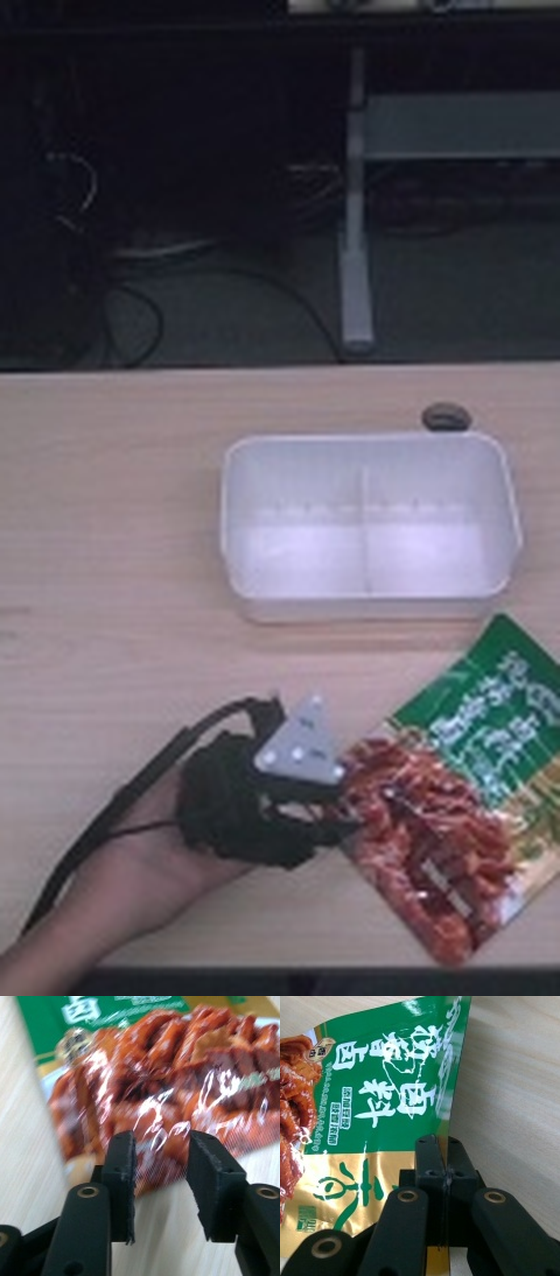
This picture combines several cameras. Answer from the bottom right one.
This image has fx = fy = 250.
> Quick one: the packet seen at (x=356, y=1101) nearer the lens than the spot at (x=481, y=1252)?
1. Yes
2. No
2
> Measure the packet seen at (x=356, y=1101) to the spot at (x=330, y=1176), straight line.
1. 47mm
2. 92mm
1
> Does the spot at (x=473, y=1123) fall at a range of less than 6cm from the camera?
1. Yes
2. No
2
